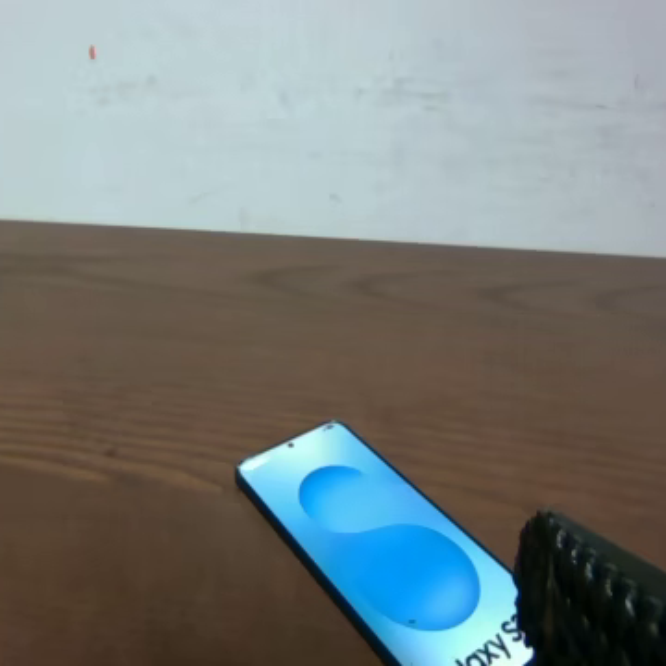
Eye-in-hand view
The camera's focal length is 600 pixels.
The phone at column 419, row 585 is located 0.204 m from the end effector's fingertips.
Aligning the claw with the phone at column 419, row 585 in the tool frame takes 0.078 m right and 0.146 m down.
